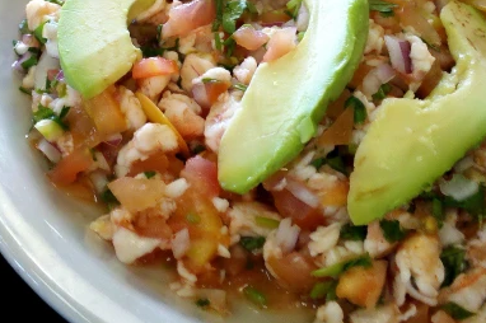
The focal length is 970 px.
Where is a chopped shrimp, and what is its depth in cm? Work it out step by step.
Pixel: (419, 268)
Edge pixels: (416, 298), (421, 233)
Size in the image = √((421 - 416)² + (298 - 233)²) = 65 px
Physical size ≈ 1.7 cm
Depth = focal length · physical size / size in the image = 970 · 1.7 / 65 = 25.4 cm
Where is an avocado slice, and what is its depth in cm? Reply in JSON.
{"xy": [299, 70], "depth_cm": 26.5}
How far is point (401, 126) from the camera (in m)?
0.26
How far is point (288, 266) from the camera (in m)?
0.26
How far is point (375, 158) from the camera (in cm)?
25.4
